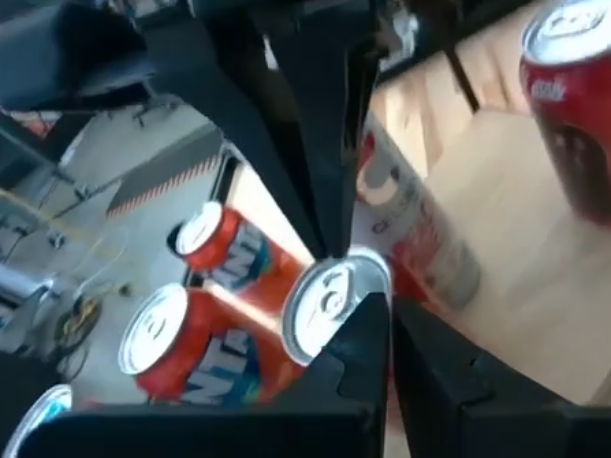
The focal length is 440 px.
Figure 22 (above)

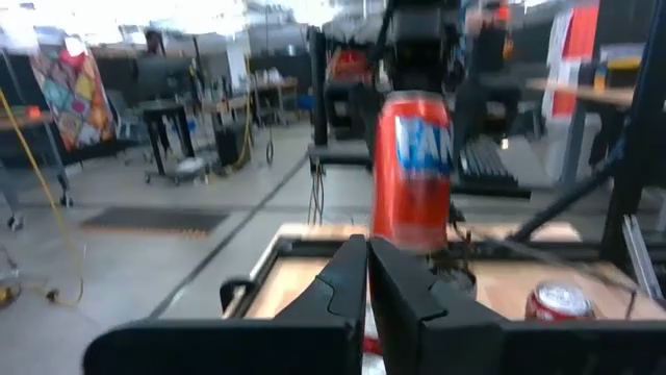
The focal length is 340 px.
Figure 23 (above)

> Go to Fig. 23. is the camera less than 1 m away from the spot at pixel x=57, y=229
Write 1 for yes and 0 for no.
0
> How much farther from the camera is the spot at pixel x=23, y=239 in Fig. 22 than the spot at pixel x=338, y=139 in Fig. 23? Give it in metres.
3.19 m
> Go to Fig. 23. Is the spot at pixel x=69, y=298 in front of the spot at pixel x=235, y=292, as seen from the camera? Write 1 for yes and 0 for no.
0
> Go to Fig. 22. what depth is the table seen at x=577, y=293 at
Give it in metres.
~0.24 m
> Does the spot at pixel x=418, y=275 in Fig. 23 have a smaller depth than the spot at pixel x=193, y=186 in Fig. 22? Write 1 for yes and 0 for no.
1
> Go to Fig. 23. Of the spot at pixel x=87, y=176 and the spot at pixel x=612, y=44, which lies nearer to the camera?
the spot at pixel x=612, y=44
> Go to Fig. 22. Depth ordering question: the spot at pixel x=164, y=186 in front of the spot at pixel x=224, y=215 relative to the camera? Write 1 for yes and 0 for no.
0
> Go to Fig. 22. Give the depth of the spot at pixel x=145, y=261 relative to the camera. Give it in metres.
~2.76 m
